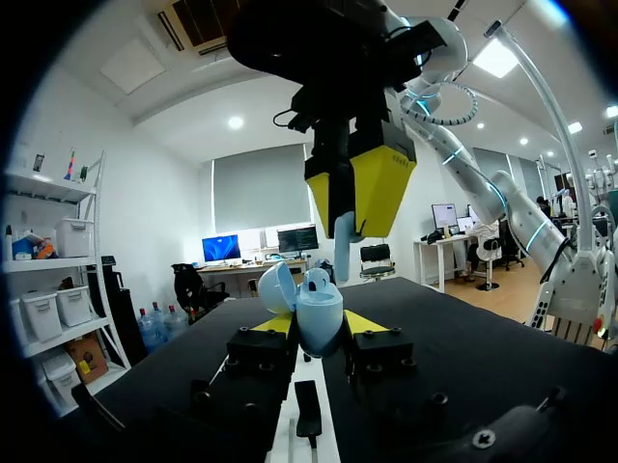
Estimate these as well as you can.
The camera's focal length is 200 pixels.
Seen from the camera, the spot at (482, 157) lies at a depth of 2.8 m.
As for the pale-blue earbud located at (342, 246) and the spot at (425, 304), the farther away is the spot at (425, 304).
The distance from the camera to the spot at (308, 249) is 2.5 m.
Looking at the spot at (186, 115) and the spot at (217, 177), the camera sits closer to the spot at (186, 115).
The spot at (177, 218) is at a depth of 2.3 m.
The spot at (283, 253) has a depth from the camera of 2.6 m.
